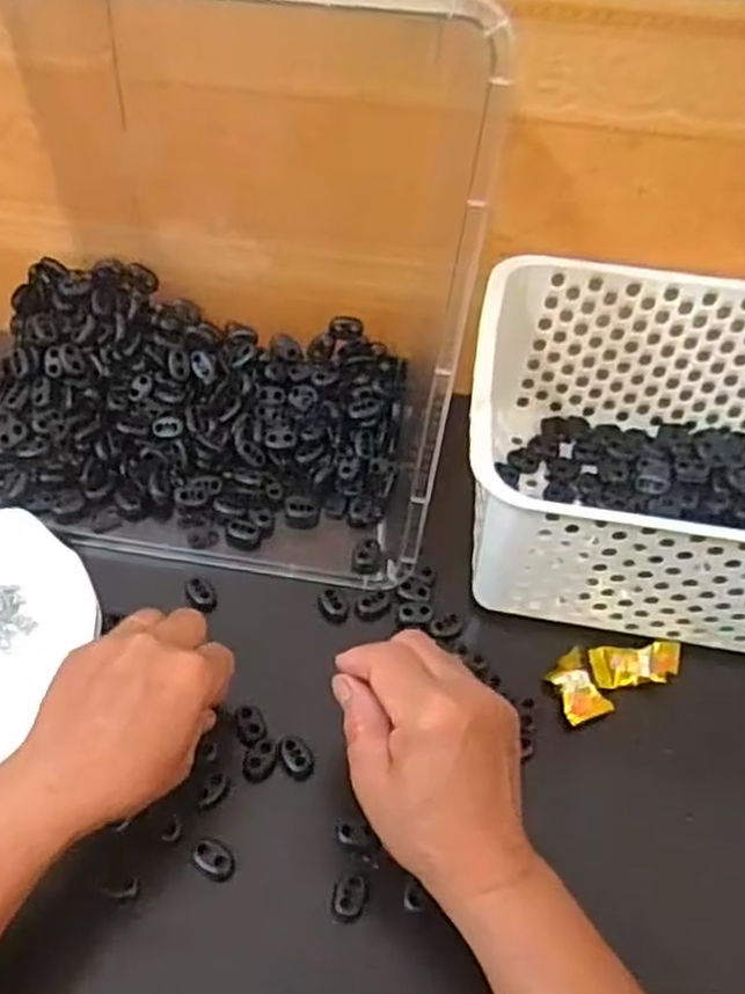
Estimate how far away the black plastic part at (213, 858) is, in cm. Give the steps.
Opposite edges: (196, 845), (233, 875)
Real span ≈ 2.3 cm
Span in pixels = √((233 - 196)² + (875 - 845)²) = 48 px
Focal length ≈ 840 px
Depth = focal length · real span / span in pixels = 840 · 2.3 / 48 = 40.2 cm
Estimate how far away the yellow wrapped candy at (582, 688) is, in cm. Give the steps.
Opposite edges: (560, 658), (596, 720)
Real span ≈ 3.9 cm
Span in pixels = √((596 - 560)² + (720 - 658)²) = 72 px
Depth = focal length · real span / span in pixels = 840 · 3.9 / 72 = 45.5 cm
